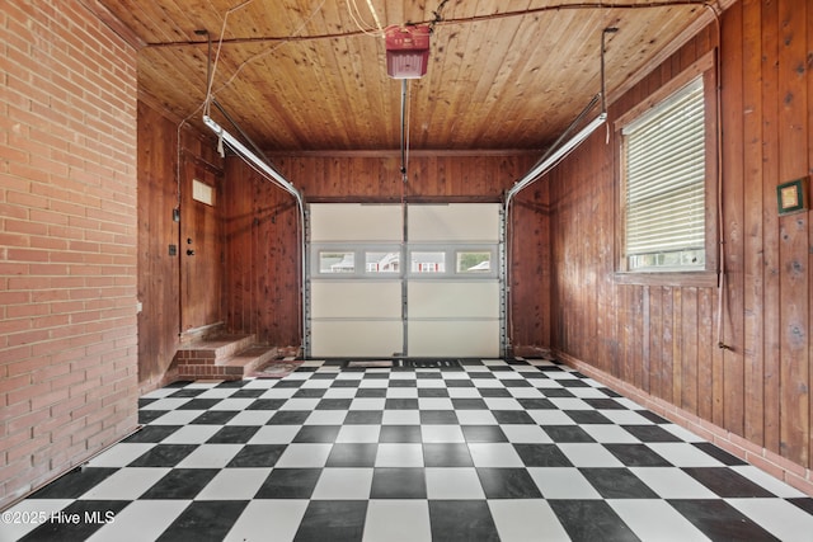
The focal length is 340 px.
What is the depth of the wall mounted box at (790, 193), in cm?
191.9
